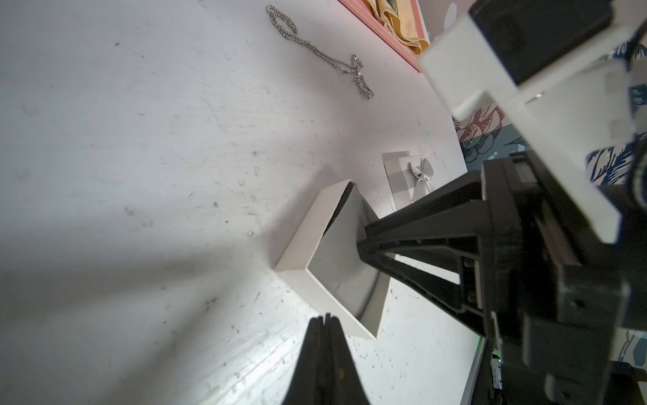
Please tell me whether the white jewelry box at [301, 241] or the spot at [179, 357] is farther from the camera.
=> The white jewelry box at [301, 241] is further.
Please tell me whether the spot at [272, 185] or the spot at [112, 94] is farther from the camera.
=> The spot at [272, 185] is further.
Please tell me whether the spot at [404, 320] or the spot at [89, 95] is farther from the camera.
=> The spot at [404, 320] is further.
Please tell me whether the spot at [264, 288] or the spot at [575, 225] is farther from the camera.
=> The spot at [264, 288] is further.
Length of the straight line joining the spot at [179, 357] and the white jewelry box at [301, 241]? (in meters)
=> My estimate is 0.077 metres.
